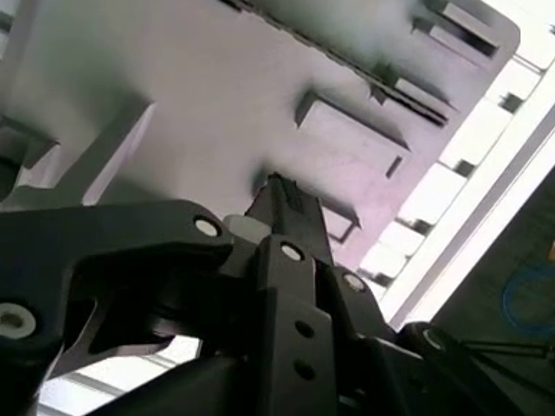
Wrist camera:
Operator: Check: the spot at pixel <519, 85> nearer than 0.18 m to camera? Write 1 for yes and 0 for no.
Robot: 0
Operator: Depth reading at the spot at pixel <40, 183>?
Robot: 0.289 m
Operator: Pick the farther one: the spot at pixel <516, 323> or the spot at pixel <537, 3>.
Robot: The spot at pixel <516, 323>
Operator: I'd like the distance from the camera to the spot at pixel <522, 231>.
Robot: 1.247 m
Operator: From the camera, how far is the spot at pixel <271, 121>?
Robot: 0.293 m
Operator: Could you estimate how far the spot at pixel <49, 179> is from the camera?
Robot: 0.302 m
